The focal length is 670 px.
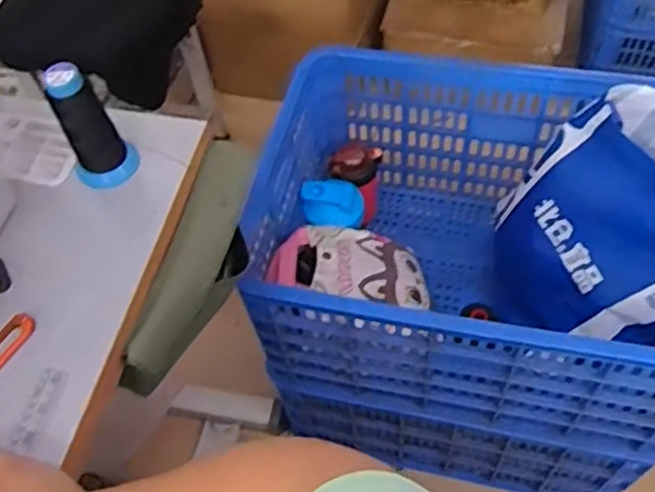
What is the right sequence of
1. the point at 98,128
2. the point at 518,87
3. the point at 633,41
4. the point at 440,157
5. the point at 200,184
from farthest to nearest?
the point at 633,41, the point at 440,157, the point at 518,87, the point at 200,184, the point at 98,128

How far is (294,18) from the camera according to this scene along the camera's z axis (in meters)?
1.504

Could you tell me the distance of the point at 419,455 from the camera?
3.874 ft

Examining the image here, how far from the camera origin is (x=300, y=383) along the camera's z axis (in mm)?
978

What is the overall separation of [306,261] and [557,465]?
50.4 centimetres

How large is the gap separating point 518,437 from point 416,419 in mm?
151

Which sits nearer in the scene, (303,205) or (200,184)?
(200,184)

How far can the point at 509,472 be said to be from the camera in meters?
1.109

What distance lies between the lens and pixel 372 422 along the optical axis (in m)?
1.067

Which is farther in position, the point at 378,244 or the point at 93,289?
the point at 378,244

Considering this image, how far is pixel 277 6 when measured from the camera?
4.846ft

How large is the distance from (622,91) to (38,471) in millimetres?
749

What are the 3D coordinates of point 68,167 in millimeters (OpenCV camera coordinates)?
(-255, -77, 665)

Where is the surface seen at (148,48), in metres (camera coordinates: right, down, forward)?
(-0.327, -0.360, 1.226)

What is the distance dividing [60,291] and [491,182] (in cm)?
68.9

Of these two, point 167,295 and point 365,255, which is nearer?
point 167,295

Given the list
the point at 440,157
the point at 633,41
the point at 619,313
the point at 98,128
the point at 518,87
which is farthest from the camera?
the point at 633,41

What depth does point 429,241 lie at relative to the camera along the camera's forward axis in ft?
3.684

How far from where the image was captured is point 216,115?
1.555 m

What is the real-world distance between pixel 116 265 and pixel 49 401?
0.206 metres

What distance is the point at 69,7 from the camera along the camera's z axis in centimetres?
130.0

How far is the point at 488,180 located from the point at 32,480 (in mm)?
822

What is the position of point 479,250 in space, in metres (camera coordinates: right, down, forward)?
(0.258, 0.007, 1.132)
